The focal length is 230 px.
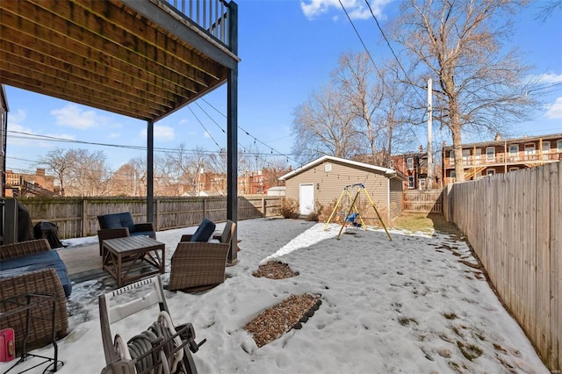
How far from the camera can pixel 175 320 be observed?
230cm

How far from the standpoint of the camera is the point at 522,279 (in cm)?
229

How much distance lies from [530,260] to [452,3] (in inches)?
665

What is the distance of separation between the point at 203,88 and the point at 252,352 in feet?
14.9

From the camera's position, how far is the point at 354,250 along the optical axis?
17.1 ft

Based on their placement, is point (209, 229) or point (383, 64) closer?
point (209, 229)

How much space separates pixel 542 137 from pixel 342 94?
16.6m

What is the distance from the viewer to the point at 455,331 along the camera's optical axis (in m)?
2.22

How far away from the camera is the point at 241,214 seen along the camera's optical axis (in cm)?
1184

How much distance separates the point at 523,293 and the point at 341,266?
229 cm

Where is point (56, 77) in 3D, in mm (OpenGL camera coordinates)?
(-3947, 1923, -4027)

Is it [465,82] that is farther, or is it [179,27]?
[465,82]

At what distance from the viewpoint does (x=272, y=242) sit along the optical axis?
605 cm

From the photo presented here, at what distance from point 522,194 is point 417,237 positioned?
4860mm

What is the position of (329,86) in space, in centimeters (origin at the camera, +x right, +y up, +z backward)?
(428, 883, -2011)

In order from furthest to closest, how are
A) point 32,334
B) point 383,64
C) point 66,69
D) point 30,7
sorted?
point 383,64 > point 66,69 > point 30,7 > point 32,334

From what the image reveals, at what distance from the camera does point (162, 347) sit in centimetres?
120

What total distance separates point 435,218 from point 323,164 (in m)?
6.16

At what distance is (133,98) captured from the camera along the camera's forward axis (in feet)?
16.7

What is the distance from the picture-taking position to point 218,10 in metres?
3.77

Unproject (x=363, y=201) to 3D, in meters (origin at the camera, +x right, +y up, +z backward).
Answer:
(3.89, -0.68, -10.74)

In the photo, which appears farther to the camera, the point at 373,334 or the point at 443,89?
the point at 443,89

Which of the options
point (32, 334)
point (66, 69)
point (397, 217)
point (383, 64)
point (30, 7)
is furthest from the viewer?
point (383, 64)
